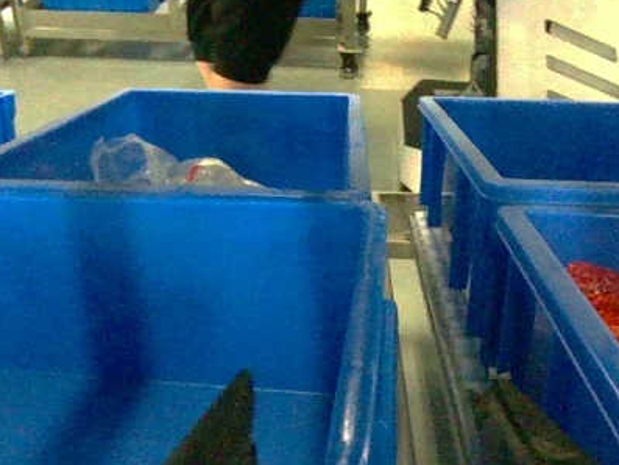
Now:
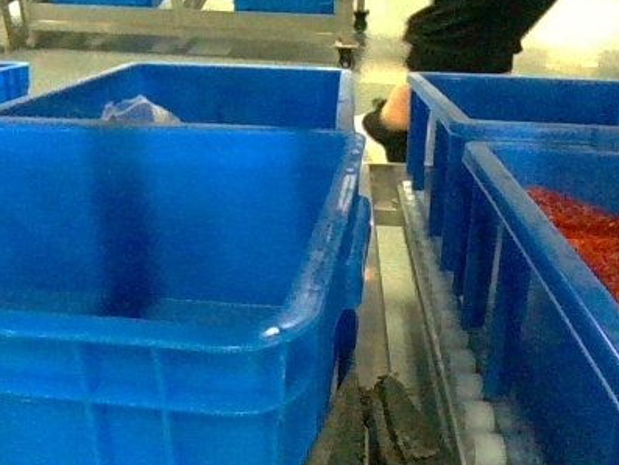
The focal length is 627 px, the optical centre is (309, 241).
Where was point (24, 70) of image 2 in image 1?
[9, 99]
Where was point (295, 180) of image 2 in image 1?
[306, 254]
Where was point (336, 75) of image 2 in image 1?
[343, 101]
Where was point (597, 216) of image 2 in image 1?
out of view
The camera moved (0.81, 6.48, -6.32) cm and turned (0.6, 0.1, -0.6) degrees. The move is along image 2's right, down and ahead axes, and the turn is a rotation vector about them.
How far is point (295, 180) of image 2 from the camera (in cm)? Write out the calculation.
Match in image 1: (306, 254)
Lens distortion: small
Without the rotation = (306, 254) rotated by (-0.6, -0.1, 0.6) degrees = (305, 261)
Shift in y = 261 - 180 = 81 px
Pixels from centre = 261 - 241 = 20 px
Depth = (focal length * move down - pixels from centre * move ahead) / shift = (627 * 6.48 - 20 * (-6.32)) / 81 = (4062.96 - (-126.4)) / 81 = 4189.36 / 81 = 51.7 cm
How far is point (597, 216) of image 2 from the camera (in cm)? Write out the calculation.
Match in image 1: out of view, so can't triangulate
Depth ≈ 49.9 cm
